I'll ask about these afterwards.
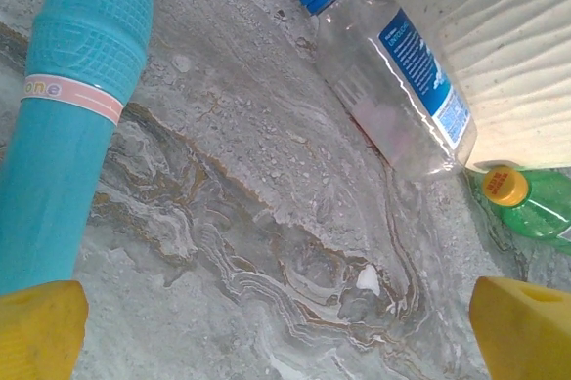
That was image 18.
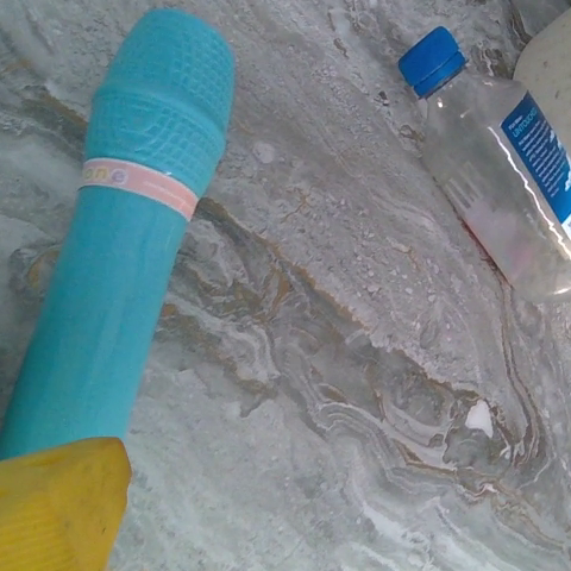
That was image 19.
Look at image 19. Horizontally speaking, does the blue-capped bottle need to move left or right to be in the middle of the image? Left
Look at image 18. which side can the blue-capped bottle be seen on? Right
